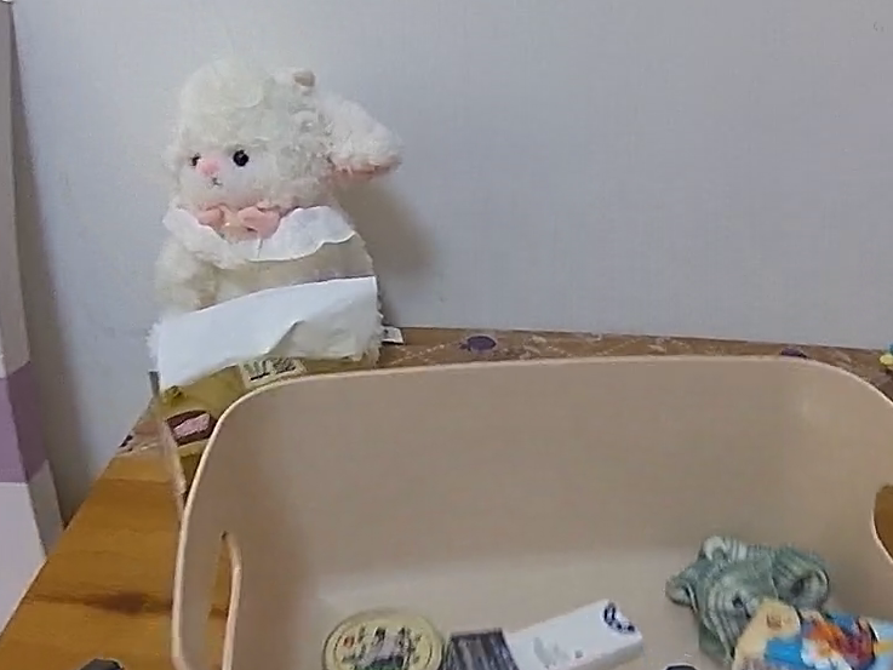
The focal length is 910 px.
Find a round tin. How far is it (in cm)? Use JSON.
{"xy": [382, 650], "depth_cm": 38.6}
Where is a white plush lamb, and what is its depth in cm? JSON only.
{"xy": [274, 189], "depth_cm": 55.2}
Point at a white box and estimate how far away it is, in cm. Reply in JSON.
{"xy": [576, 650], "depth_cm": 38.9}
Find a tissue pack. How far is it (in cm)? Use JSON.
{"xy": [263, 331], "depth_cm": 50.1}
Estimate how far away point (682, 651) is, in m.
0.400
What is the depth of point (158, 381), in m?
0.509
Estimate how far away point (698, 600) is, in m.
0.395
